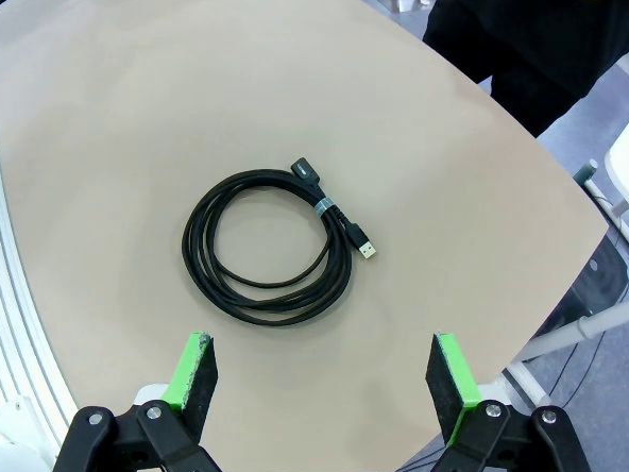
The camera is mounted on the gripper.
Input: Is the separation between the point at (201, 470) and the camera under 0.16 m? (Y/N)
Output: Y
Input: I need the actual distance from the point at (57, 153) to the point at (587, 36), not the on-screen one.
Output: About 75.6 cm
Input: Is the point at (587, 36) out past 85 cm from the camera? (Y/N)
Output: N
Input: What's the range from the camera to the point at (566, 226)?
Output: About 38.7 cm
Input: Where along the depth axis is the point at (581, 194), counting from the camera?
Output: About 40.9 cm
